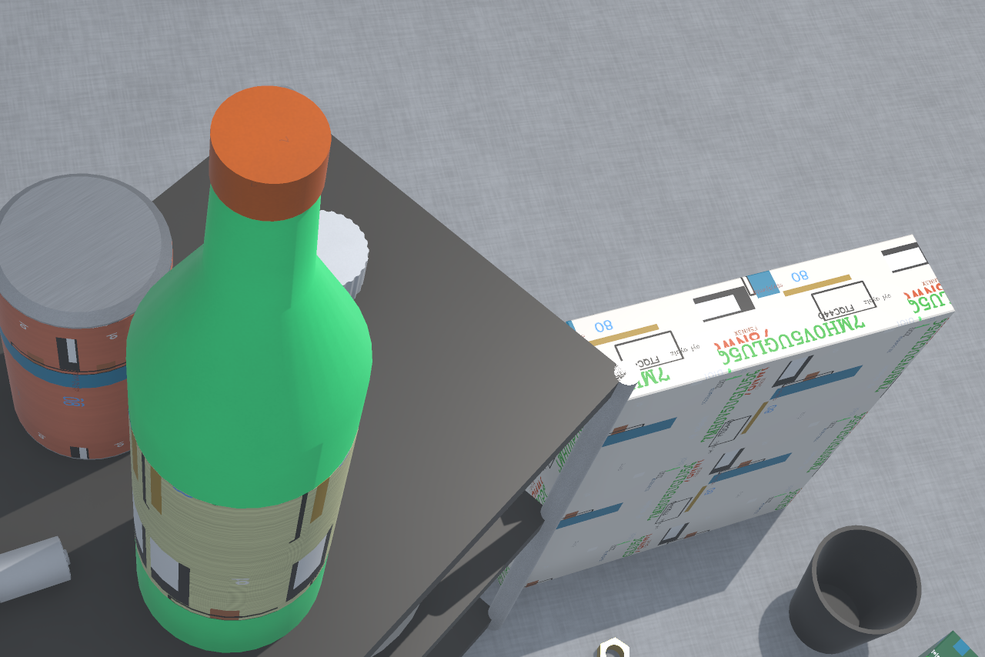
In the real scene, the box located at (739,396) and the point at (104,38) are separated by 23.8 inches, point to point.
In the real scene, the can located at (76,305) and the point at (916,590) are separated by 25.3 inches, point to point.
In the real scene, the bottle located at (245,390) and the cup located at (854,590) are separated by 28.1 inches, point to point.
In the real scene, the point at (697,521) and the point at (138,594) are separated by 19.9 inches, point to point.
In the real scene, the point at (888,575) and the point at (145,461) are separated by 26.0 inches, point to point.
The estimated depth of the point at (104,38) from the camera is 47.5 inches.
